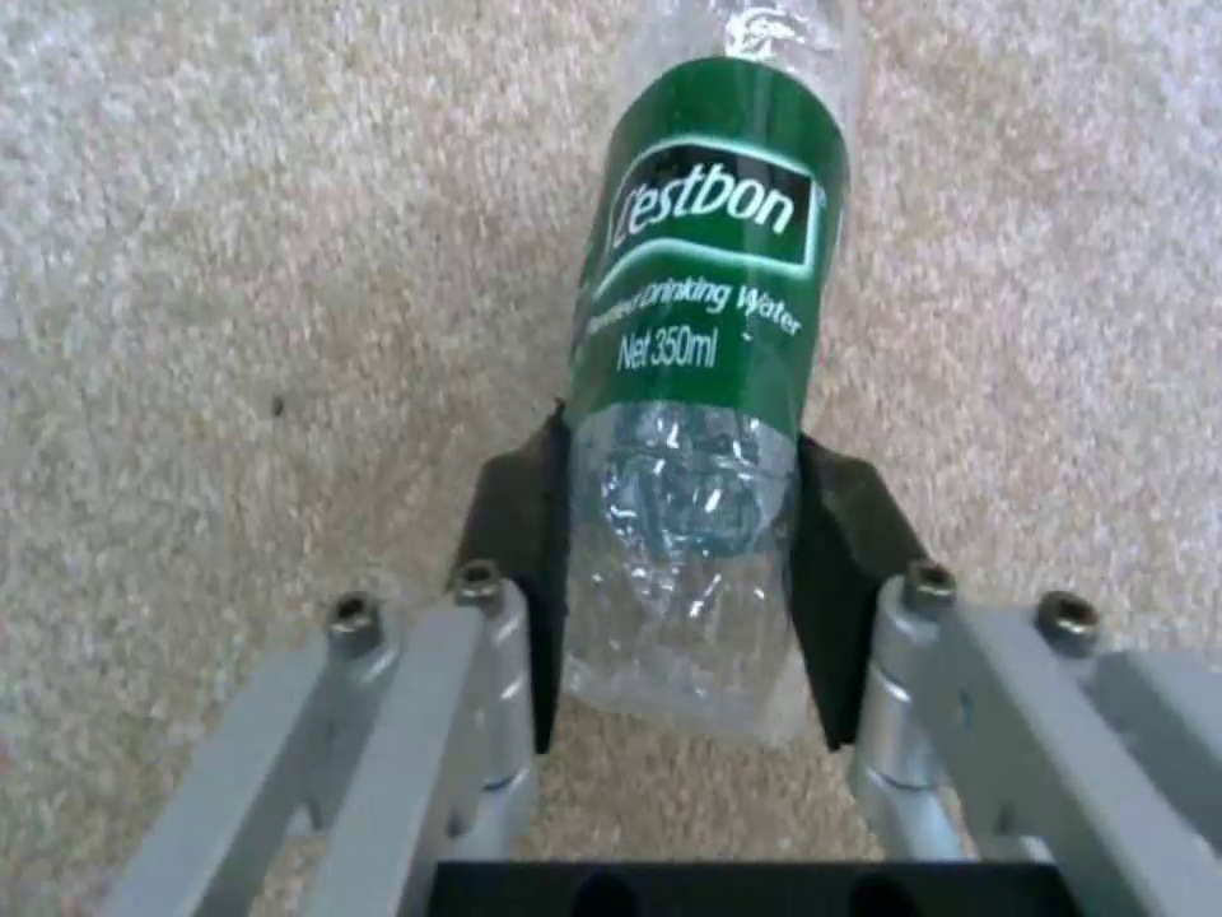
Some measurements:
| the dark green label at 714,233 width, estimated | 0.046 metres. |
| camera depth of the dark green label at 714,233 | 0.110 metres. |
